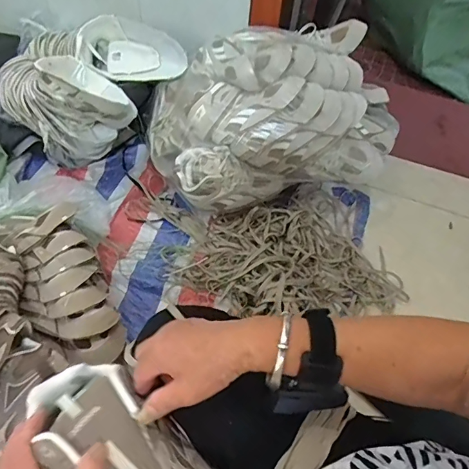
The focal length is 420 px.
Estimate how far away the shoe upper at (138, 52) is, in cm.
101.3
